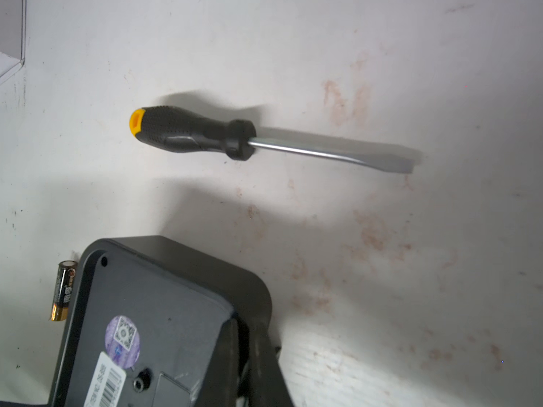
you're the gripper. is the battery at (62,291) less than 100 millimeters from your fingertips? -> no
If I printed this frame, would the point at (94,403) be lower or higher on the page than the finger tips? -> In the frame, the point at (94,403) appears lower than the finger tips.
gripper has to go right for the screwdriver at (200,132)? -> no
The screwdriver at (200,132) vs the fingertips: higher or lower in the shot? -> In the shot, the screwdriver at (200,132) appears higher than the fingertips.
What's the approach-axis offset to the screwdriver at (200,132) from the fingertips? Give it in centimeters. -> I'd say 6.5 centimeters.
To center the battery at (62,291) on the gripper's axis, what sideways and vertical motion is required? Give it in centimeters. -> It's 15.2 centimeters left and 7.2 centimeters down.
